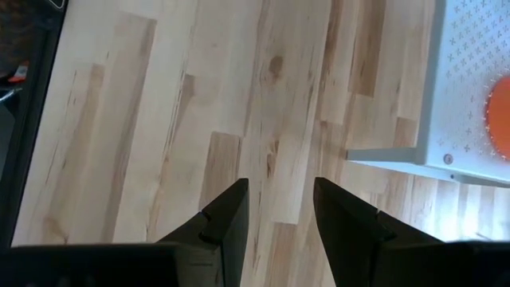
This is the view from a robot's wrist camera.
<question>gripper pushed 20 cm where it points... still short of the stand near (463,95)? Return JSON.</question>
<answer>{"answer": false}</answer>
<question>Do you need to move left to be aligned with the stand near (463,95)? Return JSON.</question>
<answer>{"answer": false}</answer>
